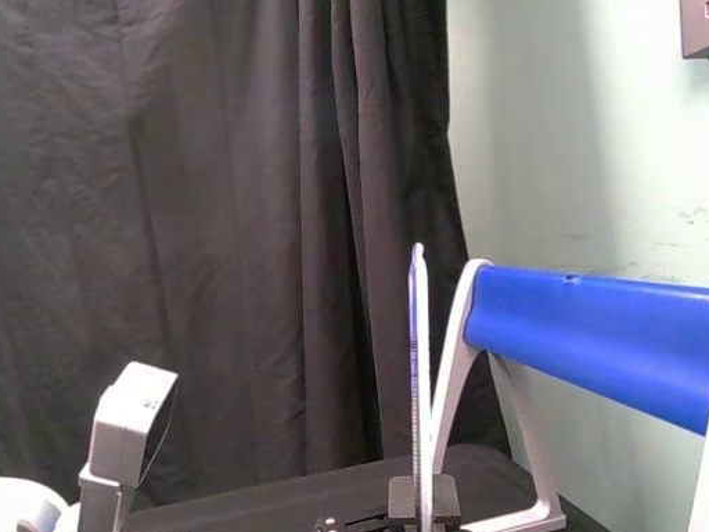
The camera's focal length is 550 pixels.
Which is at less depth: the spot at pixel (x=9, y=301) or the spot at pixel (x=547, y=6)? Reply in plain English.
The spot at pixel (x=547, y=6) is the nearer one.
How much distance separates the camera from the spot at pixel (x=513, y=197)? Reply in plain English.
Around 1.103 meters.
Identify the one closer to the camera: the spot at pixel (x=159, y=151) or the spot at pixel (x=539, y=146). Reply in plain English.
Looks like the spot at pixel (x=539, y=146).
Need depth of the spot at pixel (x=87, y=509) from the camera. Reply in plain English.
Approximately 0.260 meters.
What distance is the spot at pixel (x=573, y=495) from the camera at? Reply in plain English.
I'd estimate 0.999 meters.
